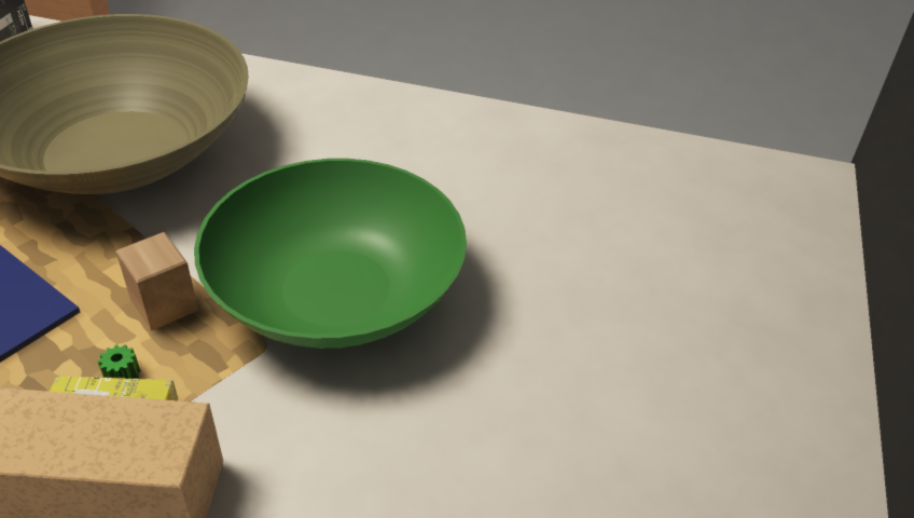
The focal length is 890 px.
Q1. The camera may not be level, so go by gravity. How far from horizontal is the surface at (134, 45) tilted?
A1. 51 degrees

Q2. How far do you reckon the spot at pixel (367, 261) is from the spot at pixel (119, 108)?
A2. 11.2 inches

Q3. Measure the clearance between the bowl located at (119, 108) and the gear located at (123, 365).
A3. 4.9 inches

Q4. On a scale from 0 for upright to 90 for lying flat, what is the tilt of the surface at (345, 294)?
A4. 90 degrees

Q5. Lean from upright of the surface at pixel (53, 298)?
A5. 90 degrees

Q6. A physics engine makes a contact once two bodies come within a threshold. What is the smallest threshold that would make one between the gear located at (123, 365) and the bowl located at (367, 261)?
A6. 2.2 inches

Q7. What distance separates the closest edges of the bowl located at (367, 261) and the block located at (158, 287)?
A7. 0.2 inches

